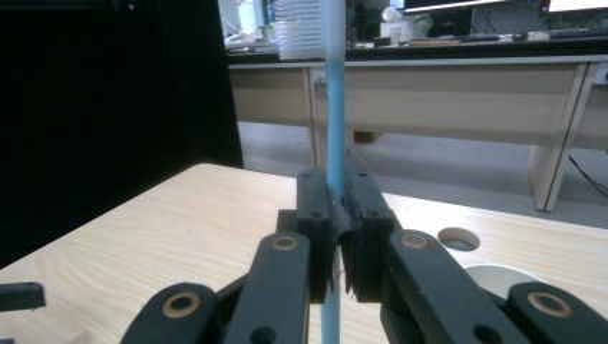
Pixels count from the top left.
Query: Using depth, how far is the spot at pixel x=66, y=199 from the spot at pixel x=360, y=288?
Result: 1.35 m
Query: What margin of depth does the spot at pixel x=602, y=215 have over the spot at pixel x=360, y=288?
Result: 1.29 m
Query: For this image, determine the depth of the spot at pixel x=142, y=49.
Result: 1.29 m
